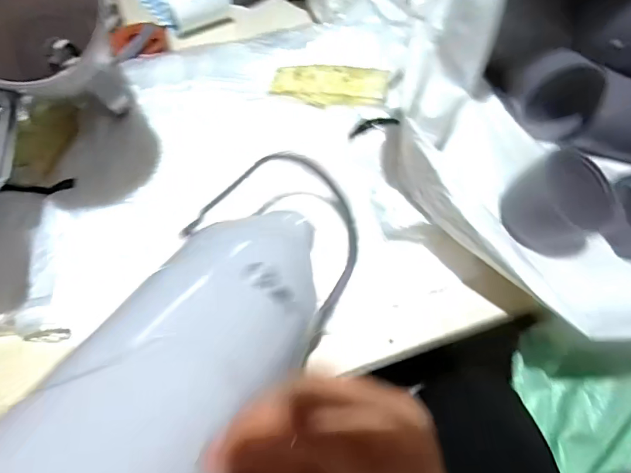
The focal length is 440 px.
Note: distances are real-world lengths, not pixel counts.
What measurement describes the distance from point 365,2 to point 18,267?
0.675 metres

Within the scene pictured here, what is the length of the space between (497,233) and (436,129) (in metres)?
0.163

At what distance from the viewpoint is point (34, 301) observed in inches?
20.20

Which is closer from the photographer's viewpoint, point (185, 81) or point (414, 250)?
point (414, 250)

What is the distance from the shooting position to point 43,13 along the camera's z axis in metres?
0.612

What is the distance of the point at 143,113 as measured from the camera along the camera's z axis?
0.615 metres

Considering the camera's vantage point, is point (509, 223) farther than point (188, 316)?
Yes

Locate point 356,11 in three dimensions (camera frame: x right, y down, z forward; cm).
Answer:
(6.9, -38.0, 74.1)

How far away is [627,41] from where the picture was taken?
564mm

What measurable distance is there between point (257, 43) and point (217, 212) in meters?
0.315

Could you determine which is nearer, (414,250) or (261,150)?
(414,250)

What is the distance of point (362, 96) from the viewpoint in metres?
0.616

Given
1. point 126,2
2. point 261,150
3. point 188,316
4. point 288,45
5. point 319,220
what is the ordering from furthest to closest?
point 126,2, point 288,45, point 261,150, point 319,220, point 188,316

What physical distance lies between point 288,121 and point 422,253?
10.60 inches

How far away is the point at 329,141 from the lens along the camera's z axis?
2.056ft

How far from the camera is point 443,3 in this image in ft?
1.556

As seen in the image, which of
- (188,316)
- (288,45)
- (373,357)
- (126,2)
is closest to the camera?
(188,316)

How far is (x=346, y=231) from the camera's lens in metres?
0.555

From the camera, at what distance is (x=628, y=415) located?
612mm

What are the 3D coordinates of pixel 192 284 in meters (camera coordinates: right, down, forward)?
(-0.089, 0.034, 0.318)

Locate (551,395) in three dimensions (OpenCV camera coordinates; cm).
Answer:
(31.1, 21.0, 59.2)

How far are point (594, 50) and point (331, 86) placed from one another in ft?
1.169

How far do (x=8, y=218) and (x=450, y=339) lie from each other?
22.90 inches
